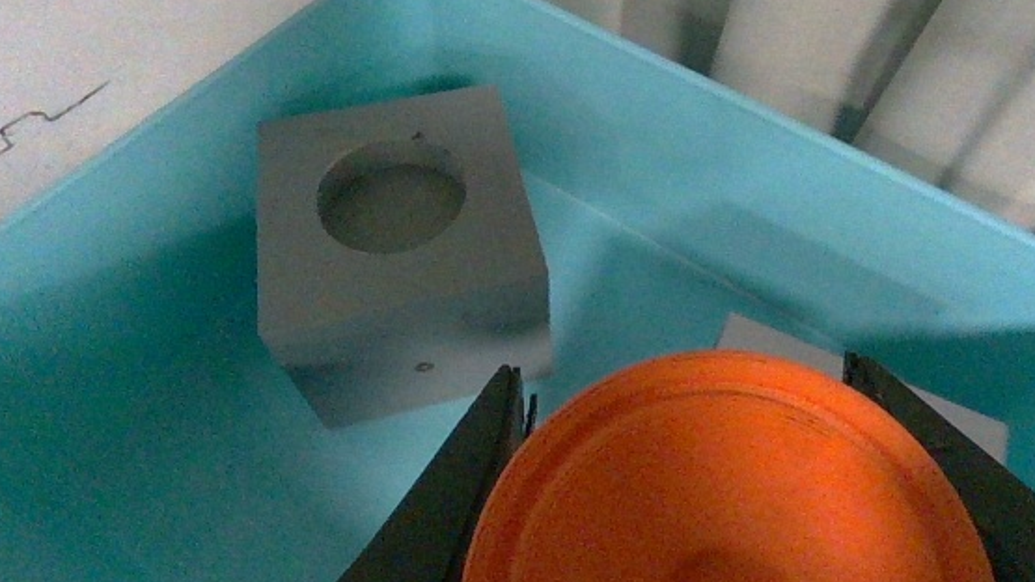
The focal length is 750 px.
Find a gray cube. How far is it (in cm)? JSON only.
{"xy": [407, 278], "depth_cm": 23.8}
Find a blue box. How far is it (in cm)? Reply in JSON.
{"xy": [178, 502], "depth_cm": 26.4}
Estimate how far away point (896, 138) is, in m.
0.270
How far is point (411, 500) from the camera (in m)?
0.073
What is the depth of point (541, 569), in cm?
6.5
